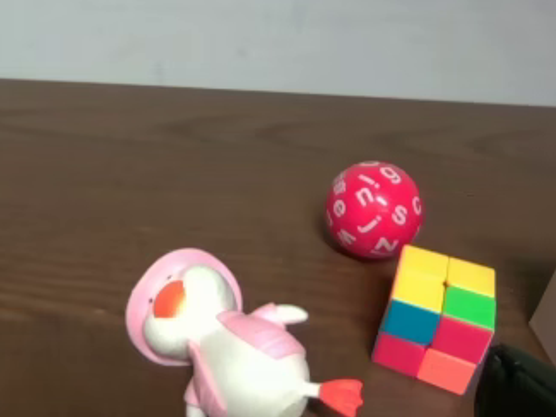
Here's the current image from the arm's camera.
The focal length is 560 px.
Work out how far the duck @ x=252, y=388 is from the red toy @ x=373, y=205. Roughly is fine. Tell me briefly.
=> I'd say 15 cm.
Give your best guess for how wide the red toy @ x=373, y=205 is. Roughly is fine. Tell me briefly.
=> Best guess: 6 cm.
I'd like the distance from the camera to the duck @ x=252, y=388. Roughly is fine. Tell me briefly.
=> About 24 cm from the camera.
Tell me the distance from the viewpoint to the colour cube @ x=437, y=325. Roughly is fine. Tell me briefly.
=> 27 cm or so.
